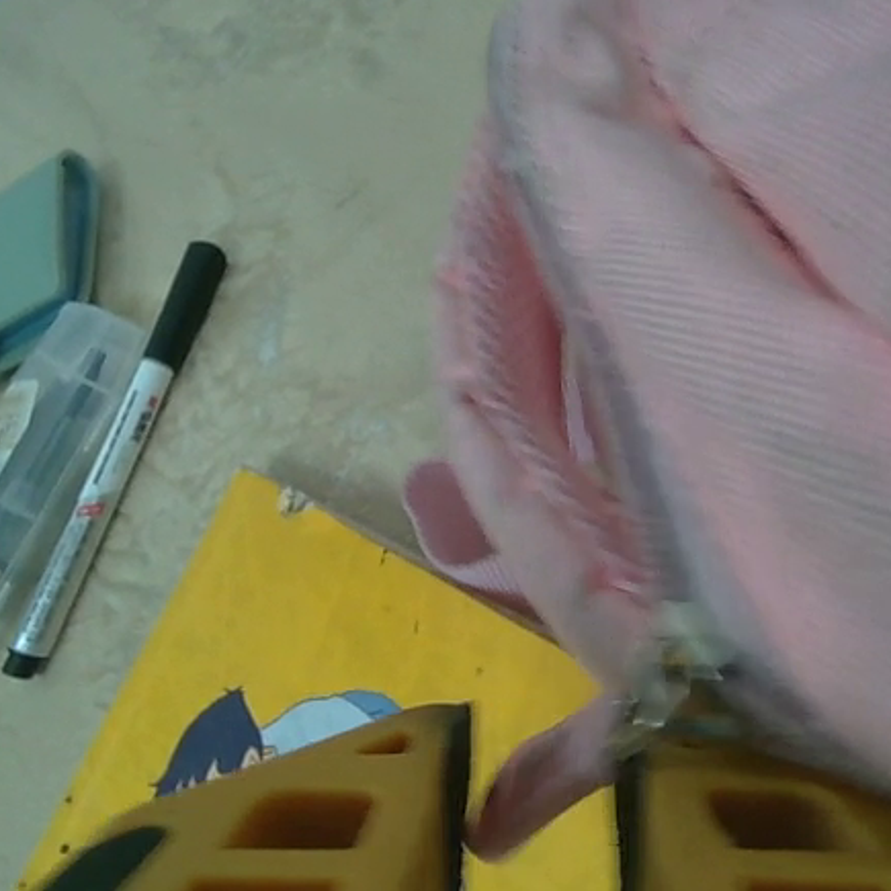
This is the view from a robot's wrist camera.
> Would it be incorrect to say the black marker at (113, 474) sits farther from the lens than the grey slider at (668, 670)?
no
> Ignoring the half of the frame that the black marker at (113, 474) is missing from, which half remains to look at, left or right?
left
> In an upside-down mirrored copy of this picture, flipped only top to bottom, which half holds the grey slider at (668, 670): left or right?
right
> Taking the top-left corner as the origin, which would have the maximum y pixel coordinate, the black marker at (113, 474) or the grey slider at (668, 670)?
the grey slider
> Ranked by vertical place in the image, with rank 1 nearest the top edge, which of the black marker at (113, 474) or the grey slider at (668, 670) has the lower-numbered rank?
the black marker
